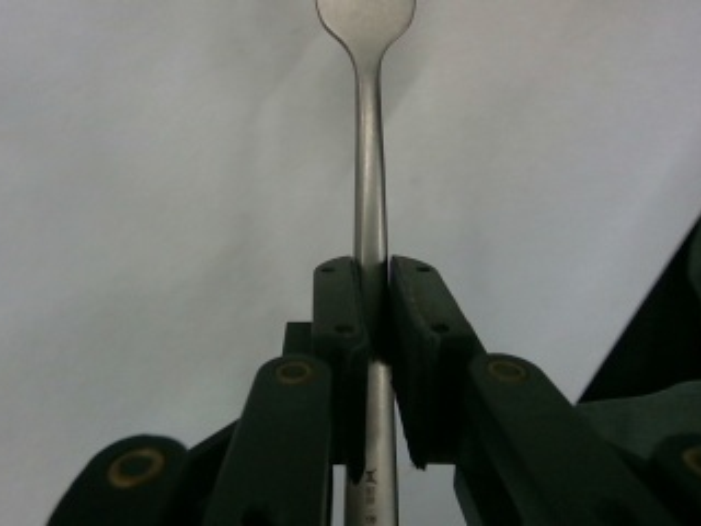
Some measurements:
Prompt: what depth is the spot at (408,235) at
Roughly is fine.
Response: ~15 cm

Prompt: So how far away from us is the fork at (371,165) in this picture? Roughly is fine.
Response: ~9 cm

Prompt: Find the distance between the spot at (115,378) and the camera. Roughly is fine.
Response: ~13 cm

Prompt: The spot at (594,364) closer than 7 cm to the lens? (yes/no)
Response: no

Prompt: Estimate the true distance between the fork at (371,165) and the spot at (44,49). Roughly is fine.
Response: ~10 cm

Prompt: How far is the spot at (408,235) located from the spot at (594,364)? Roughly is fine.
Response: ~8 cm

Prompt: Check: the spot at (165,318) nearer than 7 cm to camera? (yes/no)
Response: no

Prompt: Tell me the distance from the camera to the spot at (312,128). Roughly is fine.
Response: ~14 cm

